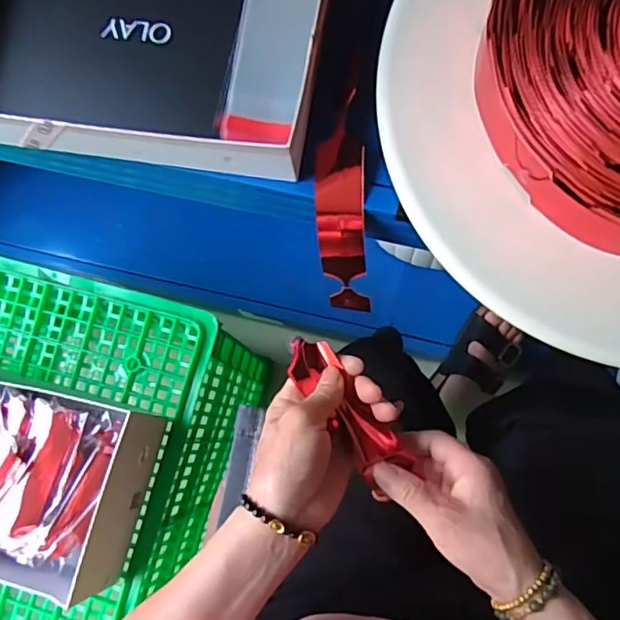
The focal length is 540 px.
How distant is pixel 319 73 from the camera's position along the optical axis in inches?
17.15

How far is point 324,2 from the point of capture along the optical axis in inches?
16.58

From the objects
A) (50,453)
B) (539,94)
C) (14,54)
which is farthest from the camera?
(50,453)

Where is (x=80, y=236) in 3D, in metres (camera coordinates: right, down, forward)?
(-0.423, -0.123, 1.019)

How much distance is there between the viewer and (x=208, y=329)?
25.89 inches

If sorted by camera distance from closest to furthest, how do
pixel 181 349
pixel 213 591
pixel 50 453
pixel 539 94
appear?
pixel 213 591 < pixel 539 94 < pixel 50 453 < pixel 181 349

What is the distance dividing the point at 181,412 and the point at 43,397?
0.489ft

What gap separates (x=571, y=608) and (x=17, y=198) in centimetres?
100.7

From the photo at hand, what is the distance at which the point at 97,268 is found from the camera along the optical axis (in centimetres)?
105.7

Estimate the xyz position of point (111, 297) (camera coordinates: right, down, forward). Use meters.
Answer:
(-0.250, -0.008, 0.686)

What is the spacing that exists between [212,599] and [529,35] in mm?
408

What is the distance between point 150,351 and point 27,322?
0.547ft

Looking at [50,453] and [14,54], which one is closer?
[14,54]

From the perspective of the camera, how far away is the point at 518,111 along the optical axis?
1.186 feet

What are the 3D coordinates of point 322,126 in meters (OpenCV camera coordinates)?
(0.009, -0.134, 0.431)

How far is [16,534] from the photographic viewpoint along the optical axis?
0.522 meters

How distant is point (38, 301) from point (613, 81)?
0.643 m

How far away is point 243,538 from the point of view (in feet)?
1.010

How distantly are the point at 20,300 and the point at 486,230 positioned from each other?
22.76 inches

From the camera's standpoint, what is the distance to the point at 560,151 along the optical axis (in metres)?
0.354

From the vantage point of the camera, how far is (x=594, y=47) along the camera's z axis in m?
0.371

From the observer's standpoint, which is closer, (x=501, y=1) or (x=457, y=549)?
(x=457, y=549)
